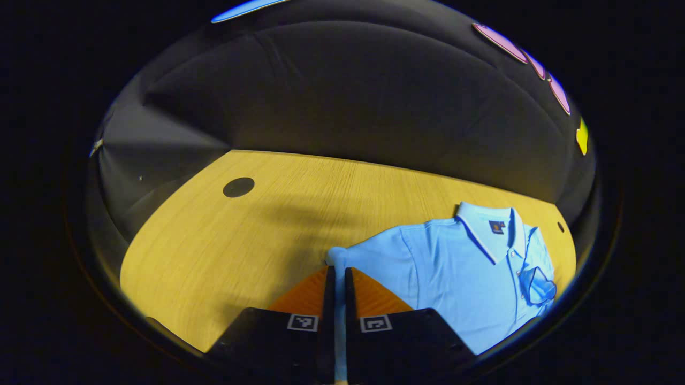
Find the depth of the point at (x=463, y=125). 0.183 meters.
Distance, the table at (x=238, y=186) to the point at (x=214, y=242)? 0.105 meters.
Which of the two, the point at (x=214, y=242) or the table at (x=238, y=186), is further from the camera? The table at (x=238, y=186).
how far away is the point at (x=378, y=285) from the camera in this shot 0.106 meters.
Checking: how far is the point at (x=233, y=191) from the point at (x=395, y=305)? 0.244 meters.
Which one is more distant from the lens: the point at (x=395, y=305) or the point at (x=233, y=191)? The point at (x=233, y=191).
